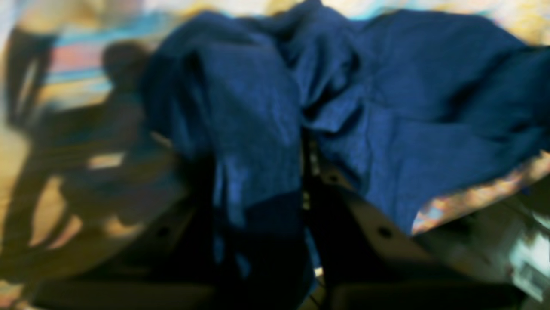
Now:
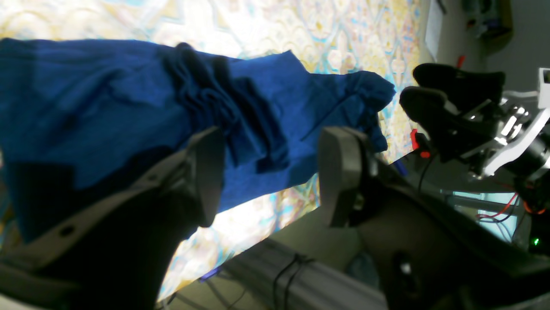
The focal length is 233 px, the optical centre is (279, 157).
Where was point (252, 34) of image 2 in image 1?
out of view
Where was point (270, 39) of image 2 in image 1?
out of view
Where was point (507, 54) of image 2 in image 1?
out of view
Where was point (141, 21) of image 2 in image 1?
out of view
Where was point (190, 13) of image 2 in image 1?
out of view
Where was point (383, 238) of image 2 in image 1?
on the gripper
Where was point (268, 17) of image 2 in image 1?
out of view
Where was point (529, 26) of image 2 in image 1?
out of view
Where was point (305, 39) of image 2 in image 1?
out of view
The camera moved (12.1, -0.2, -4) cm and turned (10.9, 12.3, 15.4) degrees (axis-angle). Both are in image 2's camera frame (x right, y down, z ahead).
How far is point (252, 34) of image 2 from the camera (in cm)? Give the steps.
In image 1: out of view, so can't triangulate
Depth by eye ≈ 25.5 cm
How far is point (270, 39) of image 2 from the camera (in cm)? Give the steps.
In image 1: out of view, so can't triangulate
Depth by eye ≈ 27.3 cm
